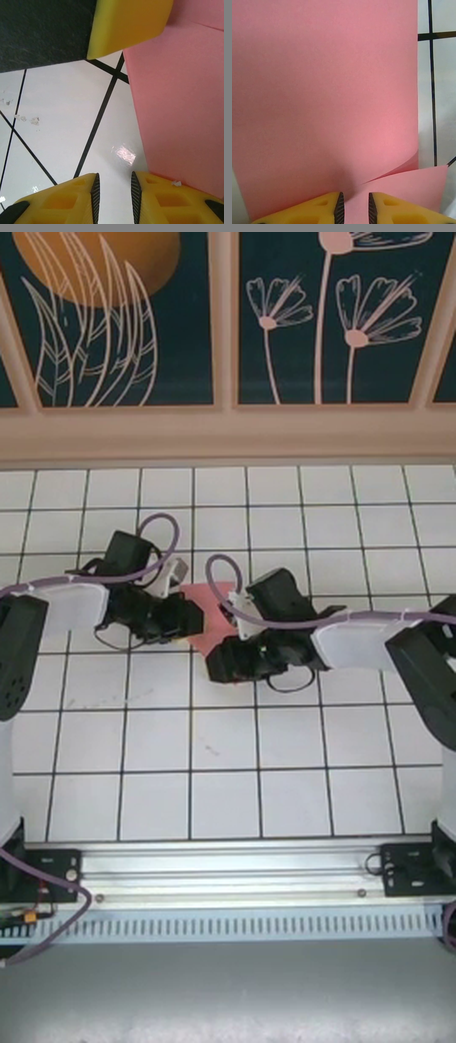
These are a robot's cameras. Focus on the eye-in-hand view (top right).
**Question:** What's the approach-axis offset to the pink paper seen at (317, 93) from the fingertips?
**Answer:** around 0.008 m

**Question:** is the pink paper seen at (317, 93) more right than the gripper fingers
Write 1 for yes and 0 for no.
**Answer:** 0

